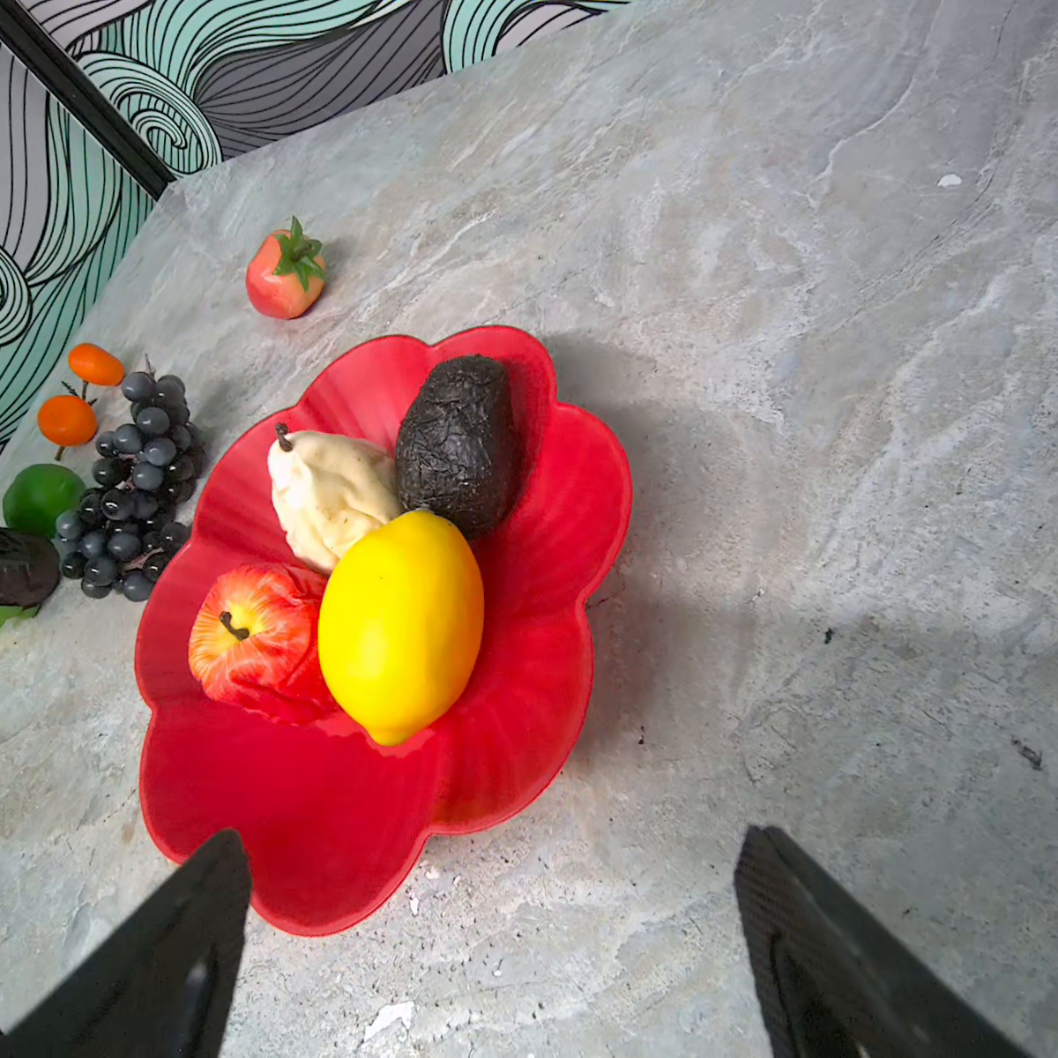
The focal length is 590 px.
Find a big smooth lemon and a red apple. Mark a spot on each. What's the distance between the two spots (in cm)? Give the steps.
Big smooth lemon: at (405, 589), depth ≈ 23.3 cm
Red apple: at (257, 619), depth ≈ 25.3 cm
Gap across the image ≈ 6.7 cm
Depth gap = 25.3 - 23.3 = 2.0 cm
Total distance = √(gap across the image² + depth gap²) = √(6.7² + 2.0²) = 7.0 cm
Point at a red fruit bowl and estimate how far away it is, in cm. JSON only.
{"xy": [334, 806], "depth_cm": 24.9}
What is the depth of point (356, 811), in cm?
24.2
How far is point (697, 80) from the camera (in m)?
0.40
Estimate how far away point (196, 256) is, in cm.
62.7
